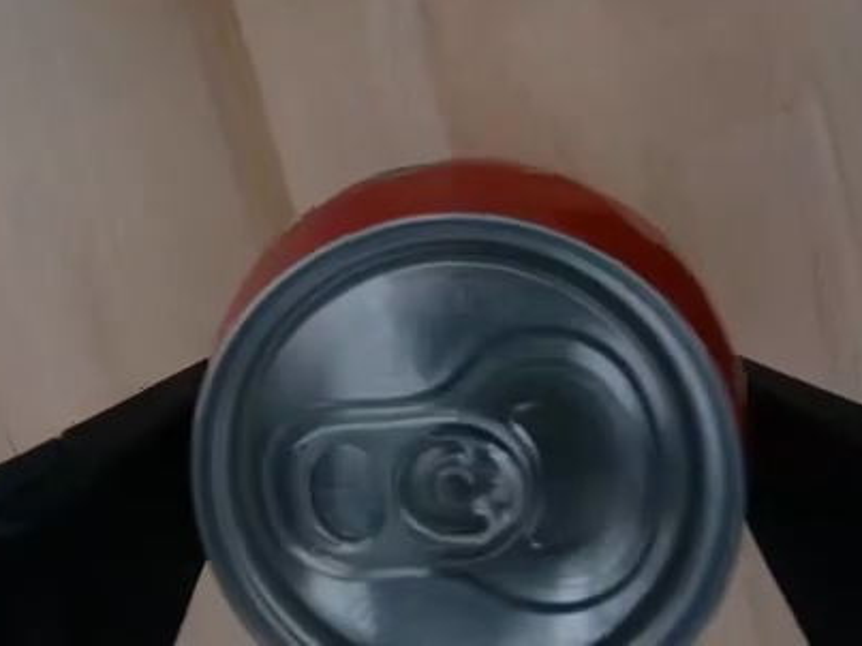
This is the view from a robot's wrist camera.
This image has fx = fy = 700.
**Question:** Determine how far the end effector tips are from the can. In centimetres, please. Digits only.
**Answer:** 3.9

